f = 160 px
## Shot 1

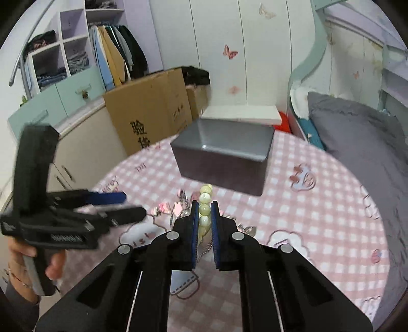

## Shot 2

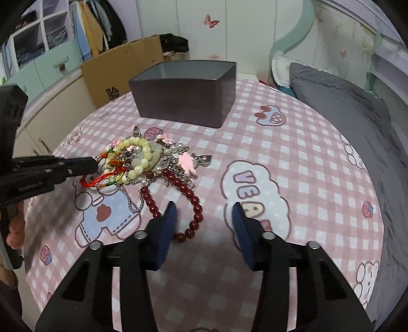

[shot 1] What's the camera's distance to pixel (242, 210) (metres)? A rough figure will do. about 0.20 m
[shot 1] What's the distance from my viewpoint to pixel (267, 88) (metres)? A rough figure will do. about 1.16 m
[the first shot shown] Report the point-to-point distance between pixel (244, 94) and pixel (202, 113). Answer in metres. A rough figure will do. about 0.43 m
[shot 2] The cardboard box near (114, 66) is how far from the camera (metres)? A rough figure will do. about 0.60 m
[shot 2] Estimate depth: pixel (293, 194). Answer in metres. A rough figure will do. about 0.13 m
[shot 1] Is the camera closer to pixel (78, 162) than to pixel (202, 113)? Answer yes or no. yes
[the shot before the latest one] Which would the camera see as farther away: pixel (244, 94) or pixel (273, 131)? pixel (244, 94)
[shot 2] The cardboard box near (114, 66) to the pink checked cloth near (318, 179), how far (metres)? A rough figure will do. about 0.92 m
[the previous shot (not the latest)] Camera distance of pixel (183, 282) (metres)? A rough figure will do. about 0.14 m
